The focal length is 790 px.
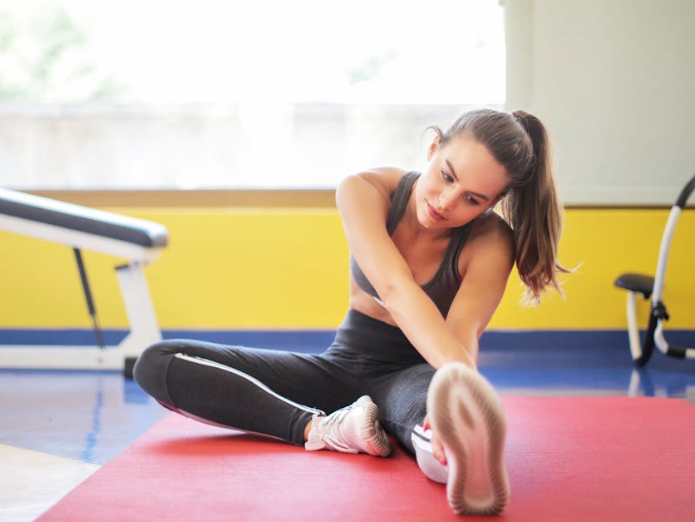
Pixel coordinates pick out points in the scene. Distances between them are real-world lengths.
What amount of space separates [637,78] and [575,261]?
776 millimetres

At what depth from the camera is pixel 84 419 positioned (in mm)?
1923

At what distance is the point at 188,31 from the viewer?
138 inches

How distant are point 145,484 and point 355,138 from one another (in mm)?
2486

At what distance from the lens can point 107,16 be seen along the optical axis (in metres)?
3.48

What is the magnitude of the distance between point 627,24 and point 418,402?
2.45 meters

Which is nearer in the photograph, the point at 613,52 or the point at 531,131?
the point at 531,131

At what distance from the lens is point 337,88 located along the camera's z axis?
351 cm

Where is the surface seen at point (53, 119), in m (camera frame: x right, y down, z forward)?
(-1.35, -0.65, 3.54)

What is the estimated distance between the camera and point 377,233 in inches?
56.5

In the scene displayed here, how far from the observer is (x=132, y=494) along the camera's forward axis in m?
1.20

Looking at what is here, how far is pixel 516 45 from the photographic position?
330 centimetres

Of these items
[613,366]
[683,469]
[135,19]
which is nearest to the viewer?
[683,469]

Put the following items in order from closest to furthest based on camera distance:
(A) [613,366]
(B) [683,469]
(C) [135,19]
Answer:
(B) [683,469] < (A) [613,366] < (C) [135,19]

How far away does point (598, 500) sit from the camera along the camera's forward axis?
1.22 metres

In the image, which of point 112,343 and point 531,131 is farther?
point 112,343

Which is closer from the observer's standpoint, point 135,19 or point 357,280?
point 357,280

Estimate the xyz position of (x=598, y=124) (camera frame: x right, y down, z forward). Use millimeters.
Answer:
(1018, -554, 3271)

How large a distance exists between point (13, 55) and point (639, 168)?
275 cm

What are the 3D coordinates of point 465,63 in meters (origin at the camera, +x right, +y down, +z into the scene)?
(0.51, -0.86, 3.48)

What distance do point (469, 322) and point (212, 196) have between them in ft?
7.25

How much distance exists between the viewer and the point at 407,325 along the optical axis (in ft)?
4.35

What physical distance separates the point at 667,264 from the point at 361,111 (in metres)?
1.43
